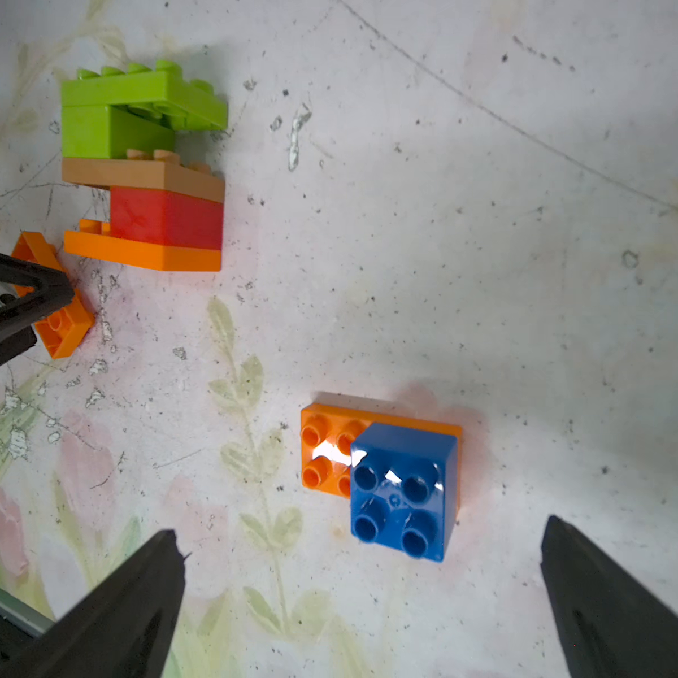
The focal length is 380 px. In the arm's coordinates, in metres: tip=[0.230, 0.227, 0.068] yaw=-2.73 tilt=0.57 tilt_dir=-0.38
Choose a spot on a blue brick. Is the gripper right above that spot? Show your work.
Blue brick: at (404, 481)
Spot straight below the gripper: (398, 497)
Offset right in the image ≈ 0.004 m
Offset up in the image ≈ 0.008 m
Image right, in the arm's axes = (cos(yaw), sin(yaw)) = (cos(-2.73), sin(-2.73)) = (-0.916, -0.400)
Image up, in the arm's axes = (-sin(yaw), cos(yaw)) = (0.400, -0.916)
Move = offset right × image right + offset up × image up = 0.004 × (-0.916, -0.400) + 0.008 × (0.400, -0.916) = (0.000, -0.009) m
Target = tip + move = (0.230, 0.227) + (0.000, -0.009) = (0.230, 0.218) m
Distance to move = √(0.000² + (-0.009)²) = 0.009 m
Lined up (within 0.02 m)? 0.009 < 0.02, so yes
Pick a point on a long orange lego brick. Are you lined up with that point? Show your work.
Long orange lego brick: at (333, 427)
Spot straight below the gripper: (398, 497)
Offset right in the image ≈ -0.033 m
Offset up in the image ≈ 0.012 m
Image right, in the arm's axes = (cos(yaw), sin(yaw)) = (cos(-2.73), sin(-2.73)) = (-0.916, -0.400)
Image up, in the arm's axes = (-sin(yaw), cos(yaw)) = (0.400, -0.916)
Move = offset right × image right + offset up × image up = -0.033 × (-0.916, -0.400) + 0.012 × (0.400, -0.916) = (0.035, 0.002) m
Target = tip + move = (0.230, 0.227) + (0.035, 0.002) = (0.265, 0.229) m
Distance to move = √(0.035² + 0.002²) = 0.035 m
Lined up (within 0.02 m)? 0.035 ≥ 0.02, so no
